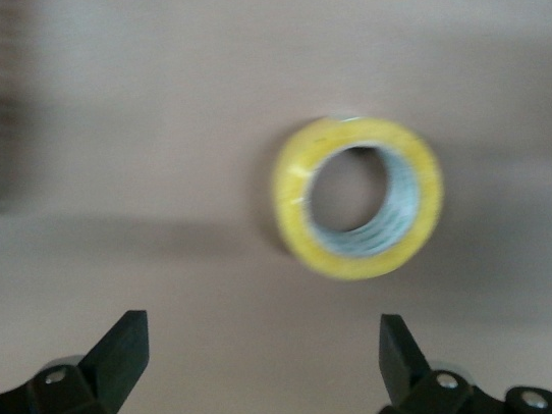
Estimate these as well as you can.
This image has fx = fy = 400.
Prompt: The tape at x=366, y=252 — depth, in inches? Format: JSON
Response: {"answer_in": 10.9}

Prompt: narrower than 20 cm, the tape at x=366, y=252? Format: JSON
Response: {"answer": true}

